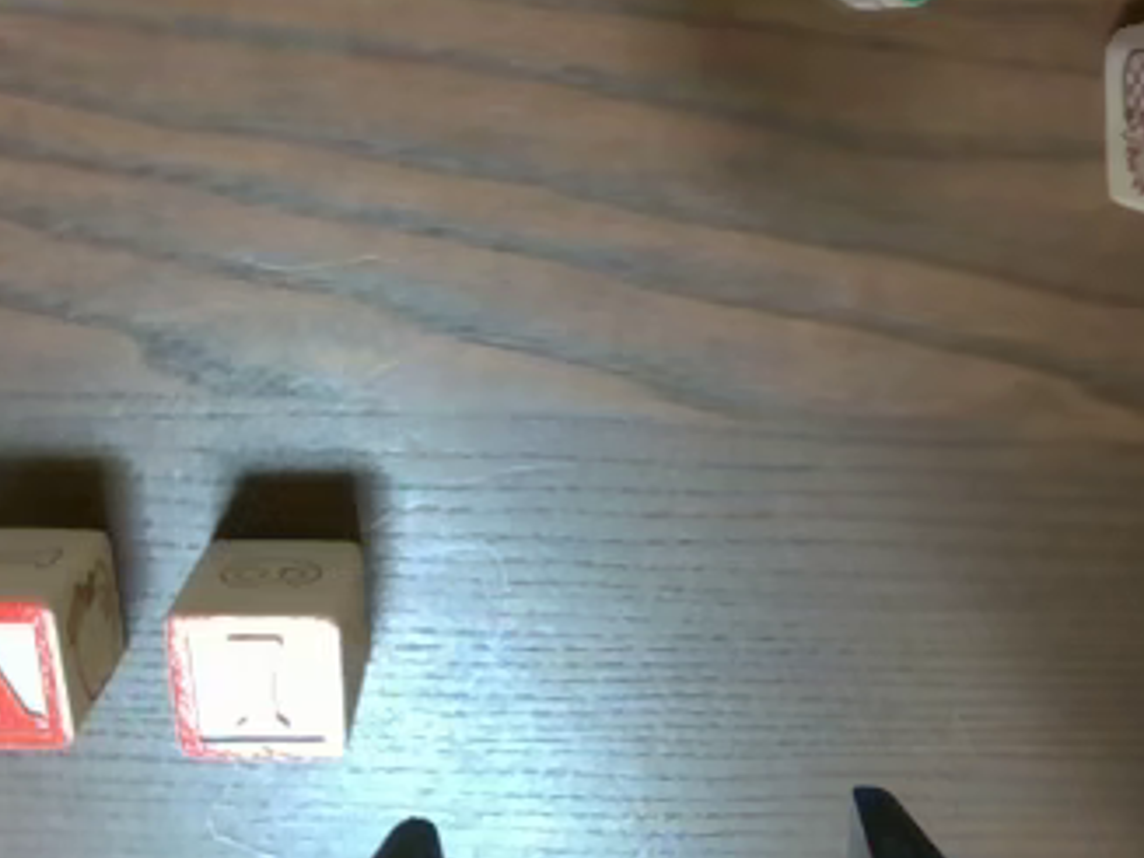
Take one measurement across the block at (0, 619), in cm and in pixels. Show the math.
Real span ≈ 4.0 cm
Opposite edges: (0, 530), (0, 747)
Span in pixels = 747 - 530 = 217 px
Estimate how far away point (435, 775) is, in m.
0.244
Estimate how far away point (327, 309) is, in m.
0.205
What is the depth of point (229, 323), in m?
0.205
